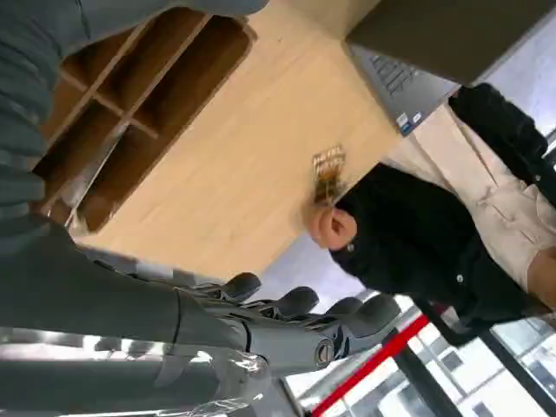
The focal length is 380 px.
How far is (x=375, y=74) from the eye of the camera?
0.530 metres

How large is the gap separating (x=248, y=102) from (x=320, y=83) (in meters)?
0.107

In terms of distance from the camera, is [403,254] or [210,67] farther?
[403,254]

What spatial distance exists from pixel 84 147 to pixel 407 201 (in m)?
0.708

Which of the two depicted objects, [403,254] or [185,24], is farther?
[403,254]

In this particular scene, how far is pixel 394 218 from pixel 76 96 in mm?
731

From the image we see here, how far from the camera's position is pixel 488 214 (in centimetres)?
76.3

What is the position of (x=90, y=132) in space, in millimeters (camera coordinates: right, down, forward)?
(-139, -57, 287)

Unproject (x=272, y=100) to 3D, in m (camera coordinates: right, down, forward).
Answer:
(-0.007, -0.139, 0.483)

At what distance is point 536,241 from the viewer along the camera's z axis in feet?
2.340

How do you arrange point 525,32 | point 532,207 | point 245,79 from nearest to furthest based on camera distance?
point 525,32, point 245,79, point 532,207

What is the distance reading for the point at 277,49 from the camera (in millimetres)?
438

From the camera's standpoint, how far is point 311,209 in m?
0.692

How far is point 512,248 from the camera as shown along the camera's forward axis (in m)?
0.735

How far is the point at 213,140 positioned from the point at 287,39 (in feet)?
0.493

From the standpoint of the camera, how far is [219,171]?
1.703 feet

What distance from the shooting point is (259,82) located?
1.498 ft

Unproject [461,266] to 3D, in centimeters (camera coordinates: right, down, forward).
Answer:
(40.3, 12.7, 80.0)

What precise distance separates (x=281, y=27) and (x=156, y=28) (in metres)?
0.188

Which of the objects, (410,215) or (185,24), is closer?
(185,24)

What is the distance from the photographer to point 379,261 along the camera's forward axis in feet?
2.652

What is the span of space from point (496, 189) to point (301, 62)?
0.533 meters

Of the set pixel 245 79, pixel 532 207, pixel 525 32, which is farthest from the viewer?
pixel 532 207
